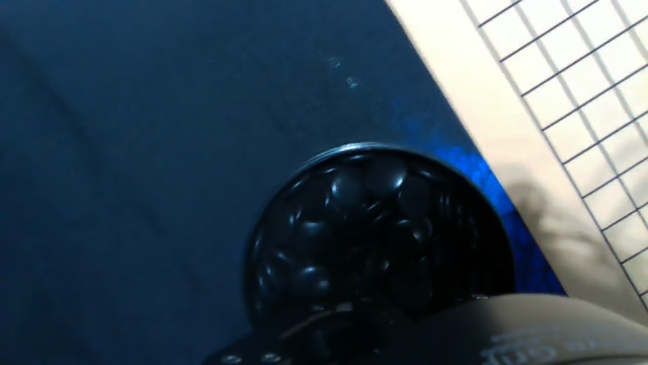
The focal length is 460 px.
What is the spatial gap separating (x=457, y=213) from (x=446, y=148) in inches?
2.09

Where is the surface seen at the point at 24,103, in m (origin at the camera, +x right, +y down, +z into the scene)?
(-0.172, -0.045, 0.258)

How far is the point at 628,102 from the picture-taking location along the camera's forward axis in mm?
257

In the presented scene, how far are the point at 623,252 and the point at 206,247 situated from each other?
0.791ft

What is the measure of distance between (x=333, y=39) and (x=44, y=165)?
0.179 m

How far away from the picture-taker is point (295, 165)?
262mm

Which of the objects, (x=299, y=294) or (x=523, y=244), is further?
(x=523, y=244)

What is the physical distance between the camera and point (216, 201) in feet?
0.866

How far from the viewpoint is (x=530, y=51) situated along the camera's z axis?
255 mm

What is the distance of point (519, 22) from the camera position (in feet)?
0.831

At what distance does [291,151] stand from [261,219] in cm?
5.7

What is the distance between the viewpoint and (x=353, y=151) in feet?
0.713

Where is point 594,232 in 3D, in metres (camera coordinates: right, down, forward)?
(0.152, 0.028, 0.264)

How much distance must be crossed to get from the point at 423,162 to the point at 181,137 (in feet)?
0.449

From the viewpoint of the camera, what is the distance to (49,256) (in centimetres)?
26.8

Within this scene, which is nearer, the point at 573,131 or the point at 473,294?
the point at 473,294

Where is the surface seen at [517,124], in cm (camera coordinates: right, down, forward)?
(10.5, -3.4, 25.8)

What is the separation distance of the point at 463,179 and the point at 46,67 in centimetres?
23.3

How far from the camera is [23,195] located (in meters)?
0.264

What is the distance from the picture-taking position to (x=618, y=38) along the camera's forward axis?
9.99 inches

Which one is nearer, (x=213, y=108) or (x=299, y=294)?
(x=299, y=294)
